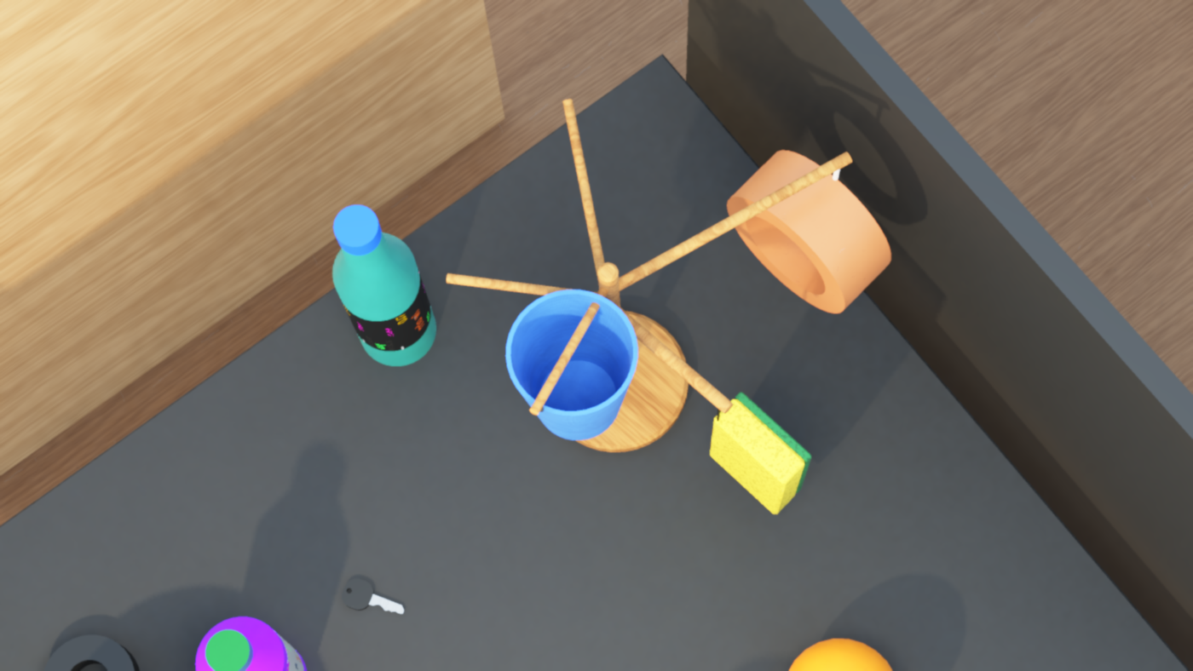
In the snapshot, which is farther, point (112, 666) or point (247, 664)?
point (112, 666)

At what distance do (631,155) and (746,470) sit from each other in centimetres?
30.7

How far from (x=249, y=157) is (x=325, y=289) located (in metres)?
0.322

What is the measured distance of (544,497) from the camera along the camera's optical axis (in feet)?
5.083

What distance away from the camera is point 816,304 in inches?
57.86

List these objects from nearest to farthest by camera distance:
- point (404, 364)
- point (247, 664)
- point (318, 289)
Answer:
point (247, 664) → point (404, 364) → point (318, 289)

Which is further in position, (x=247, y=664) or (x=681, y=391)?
(x=681, y=391)

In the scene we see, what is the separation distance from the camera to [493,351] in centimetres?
158.5

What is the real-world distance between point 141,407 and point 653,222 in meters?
0.932

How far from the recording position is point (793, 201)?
139.3cm

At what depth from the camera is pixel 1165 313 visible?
233.2 cm

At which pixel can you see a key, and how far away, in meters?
(365, 597), 1.527 meters

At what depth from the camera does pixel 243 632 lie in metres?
1.405

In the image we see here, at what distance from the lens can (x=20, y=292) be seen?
1.991m

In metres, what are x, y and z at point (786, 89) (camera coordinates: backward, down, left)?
(-1.562, -0.188, -0.145)

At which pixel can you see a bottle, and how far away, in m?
(382, 289), 1.435 m

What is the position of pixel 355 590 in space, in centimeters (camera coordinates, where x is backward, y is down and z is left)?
(-152.9, 19.1, 18.0)

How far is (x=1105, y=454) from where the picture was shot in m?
1.467

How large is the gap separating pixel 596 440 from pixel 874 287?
11.59 inches
